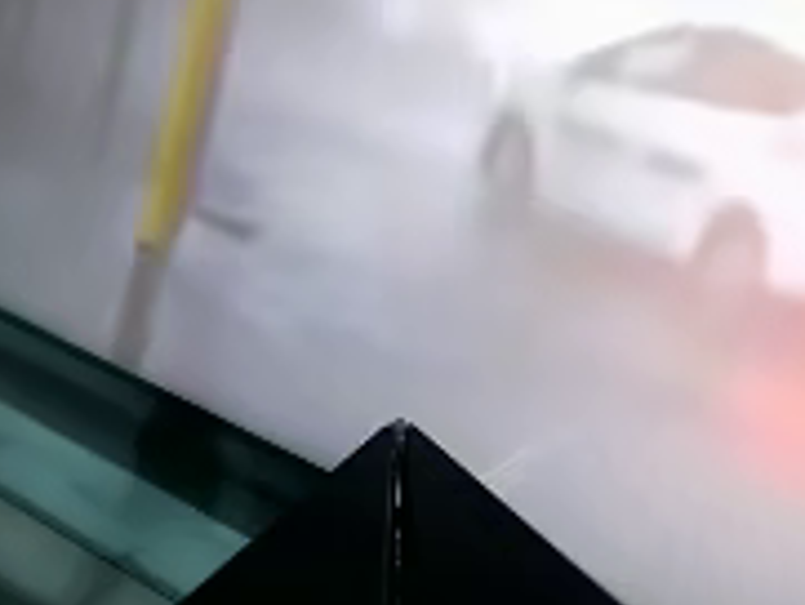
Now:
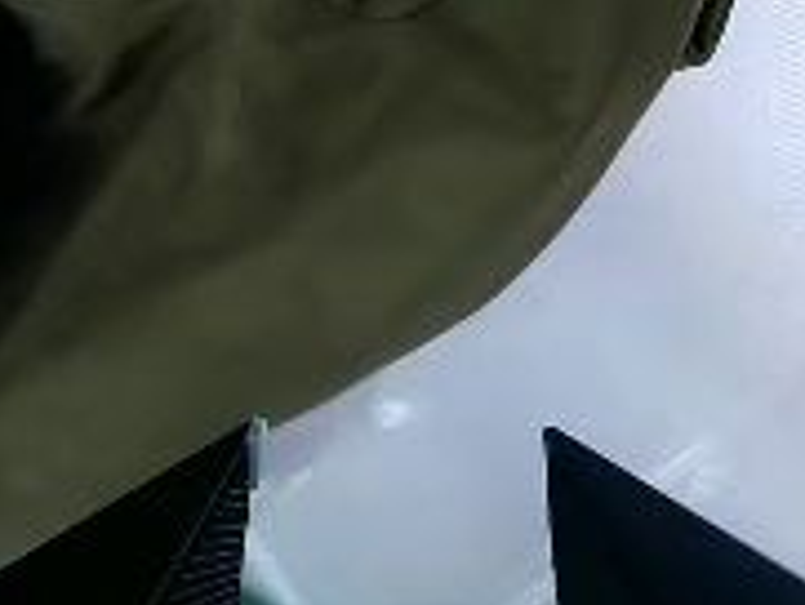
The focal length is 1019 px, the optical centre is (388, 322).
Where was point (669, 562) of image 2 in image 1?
on the gripper
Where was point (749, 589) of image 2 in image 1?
on the gripper
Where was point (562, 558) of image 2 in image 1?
on the gripper
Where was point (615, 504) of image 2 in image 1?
on the gripper
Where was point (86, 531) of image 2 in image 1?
on the gripper
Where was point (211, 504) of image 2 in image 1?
on the gripper
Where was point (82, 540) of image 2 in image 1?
on the gripper
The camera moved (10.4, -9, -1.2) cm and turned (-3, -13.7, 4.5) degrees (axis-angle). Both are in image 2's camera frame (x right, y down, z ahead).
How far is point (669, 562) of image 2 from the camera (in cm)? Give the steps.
Match in image 1: it moves with the camera, so can't triangulate
Depth: about 11.7 cm
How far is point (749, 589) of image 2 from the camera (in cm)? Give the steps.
Match in image 1: it moves with the camera, so can't triangulate
Depth: about 11.1 cm
